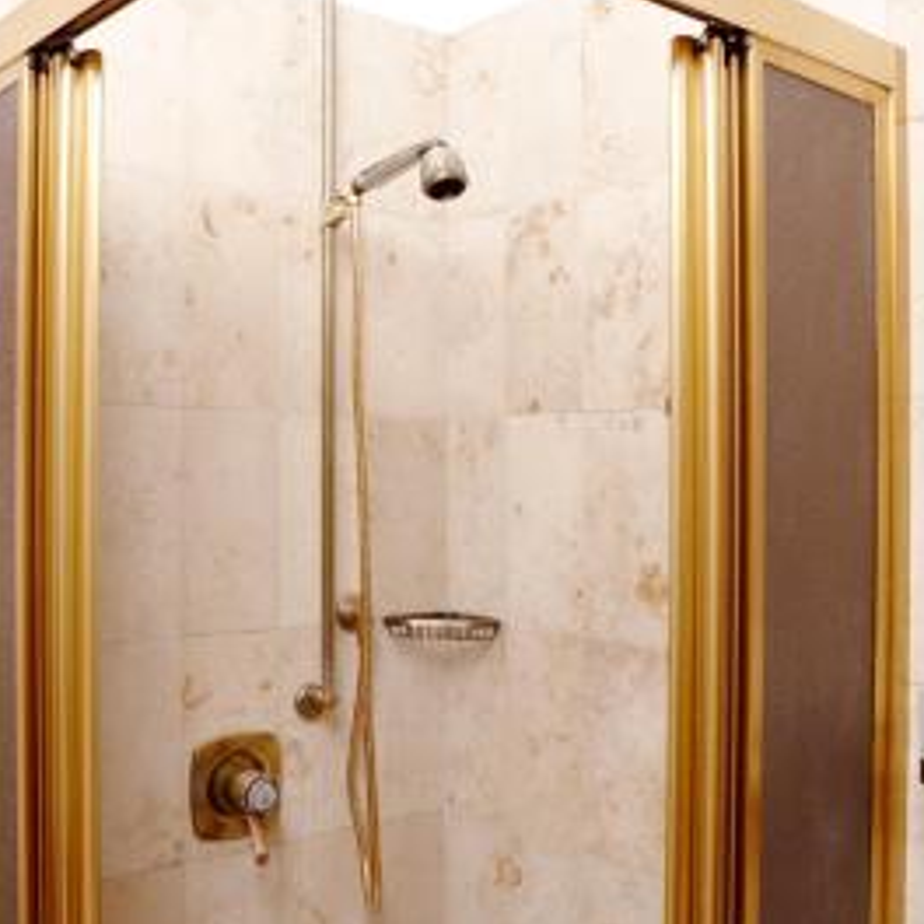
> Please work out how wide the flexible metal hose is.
0.02 m
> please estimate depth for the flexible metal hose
1.71 m
